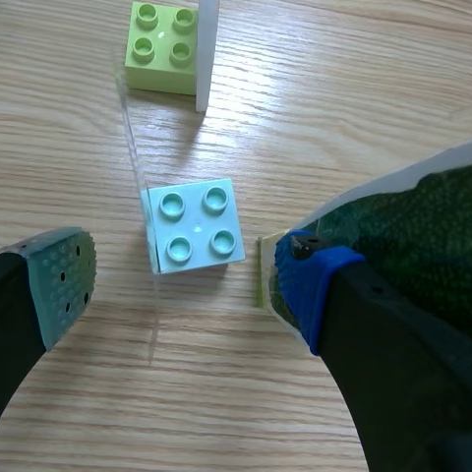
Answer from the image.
the light blue brick at pixel (194,237) - width - 3.8 cm
the green brick at pixel (161,33) depth value - 17.2 cm
distance the green brick at pixel (161,33) to the light blue brick at pixel (194,237) - 9.5 cm
the light blue brick at pixel (194,237) distance from viewpoint - 15.4 cm
